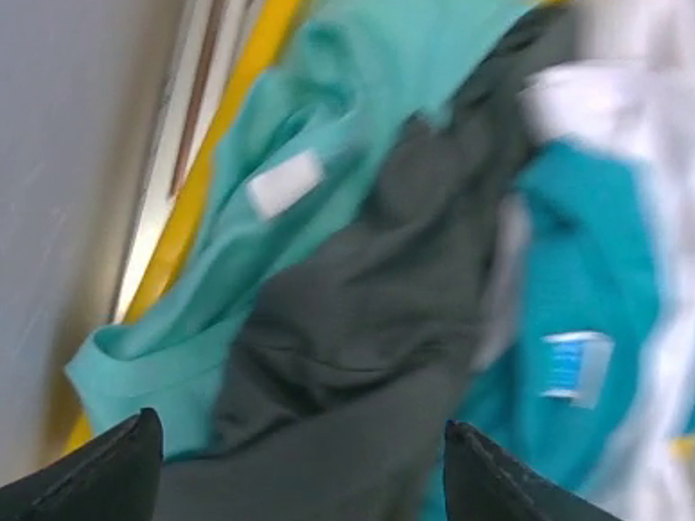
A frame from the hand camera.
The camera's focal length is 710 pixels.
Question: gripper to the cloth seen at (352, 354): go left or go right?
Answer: Right.

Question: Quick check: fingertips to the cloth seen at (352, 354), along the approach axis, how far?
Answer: ~3 in.

